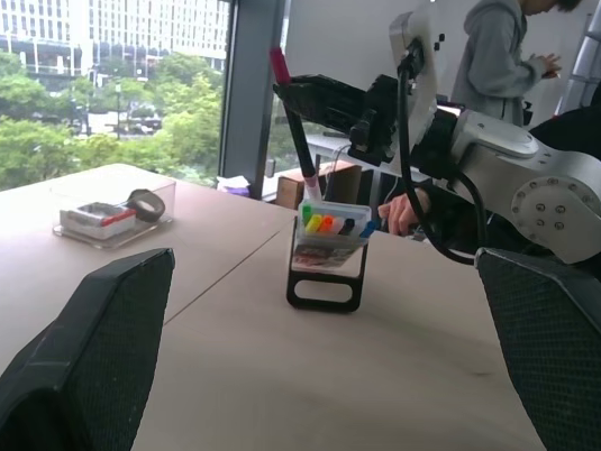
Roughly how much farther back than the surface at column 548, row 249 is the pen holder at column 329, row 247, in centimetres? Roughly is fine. 13
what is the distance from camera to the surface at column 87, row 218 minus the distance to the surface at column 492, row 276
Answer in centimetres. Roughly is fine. 40
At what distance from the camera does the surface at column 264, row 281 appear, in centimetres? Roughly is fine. 49
